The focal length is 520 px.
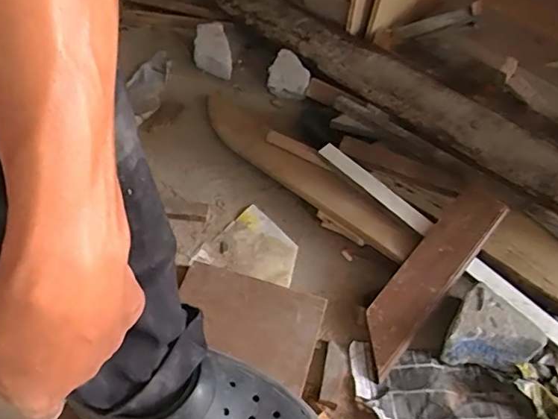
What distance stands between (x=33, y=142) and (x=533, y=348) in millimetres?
831

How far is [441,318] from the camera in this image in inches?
35.46

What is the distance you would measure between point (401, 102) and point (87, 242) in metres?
0.974

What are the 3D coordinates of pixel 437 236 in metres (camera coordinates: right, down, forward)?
(0.277, 0.048, 0.910)

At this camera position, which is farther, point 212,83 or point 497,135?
point 212,83

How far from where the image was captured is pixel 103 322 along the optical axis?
0.775ft

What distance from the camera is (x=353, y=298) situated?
2.949 feet

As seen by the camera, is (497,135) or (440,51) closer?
(497,135)

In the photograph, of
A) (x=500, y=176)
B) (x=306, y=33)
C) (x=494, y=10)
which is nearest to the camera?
(x=500, y=176)

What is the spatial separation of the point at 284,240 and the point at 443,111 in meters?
0.427

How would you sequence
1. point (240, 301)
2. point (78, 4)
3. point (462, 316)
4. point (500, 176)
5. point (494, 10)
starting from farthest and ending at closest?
1. point (494, 10)
2. point (500, 176)
3. point (462, 316)
4. point (240, 301)
5. point (78, 4)

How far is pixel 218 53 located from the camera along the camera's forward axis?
1162mm

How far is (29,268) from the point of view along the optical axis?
0.199 m

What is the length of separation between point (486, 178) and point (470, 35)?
456 millimetres

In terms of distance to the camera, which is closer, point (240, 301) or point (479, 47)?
point (240, 301)

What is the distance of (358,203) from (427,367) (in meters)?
0.308

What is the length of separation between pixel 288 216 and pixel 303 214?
2.9 centimetres

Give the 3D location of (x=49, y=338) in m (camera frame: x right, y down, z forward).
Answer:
(-0.095, 0.054, 0.217)

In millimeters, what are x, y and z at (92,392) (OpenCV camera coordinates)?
(-156, 153, 435)

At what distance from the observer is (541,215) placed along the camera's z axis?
3.200 ft

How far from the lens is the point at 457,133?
1044 millimetres

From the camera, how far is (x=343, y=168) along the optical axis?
1004mm

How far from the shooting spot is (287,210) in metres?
1.004
